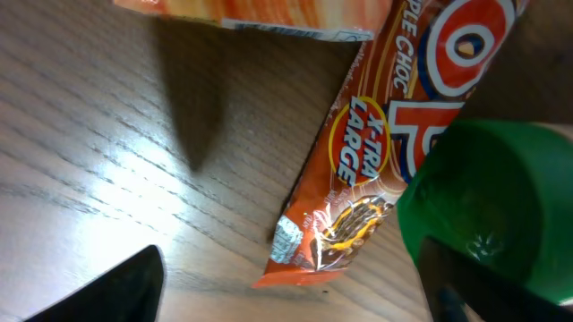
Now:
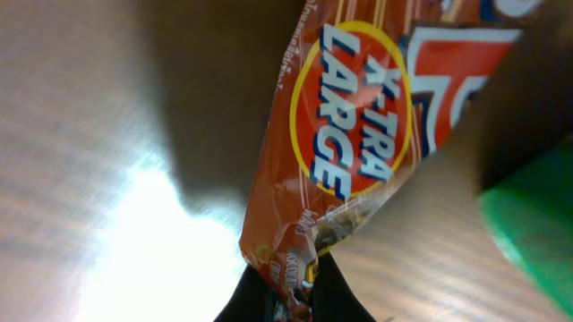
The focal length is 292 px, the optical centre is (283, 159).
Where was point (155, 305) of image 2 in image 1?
hidden
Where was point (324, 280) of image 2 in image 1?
on the gripper
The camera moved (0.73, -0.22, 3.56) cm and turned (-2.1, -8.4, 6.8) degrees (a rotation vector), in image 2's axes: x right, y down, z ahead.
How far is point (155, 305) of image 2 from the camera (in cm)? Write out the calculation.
Same point in image 1: hidden, so can't triangulate
Depth ≈ 11.0 cm
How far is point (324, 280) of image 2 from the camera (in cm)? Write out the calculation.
Same point in image 1: it moves with the camera, so can't triangulate
Depth ≈ 6.8 cm
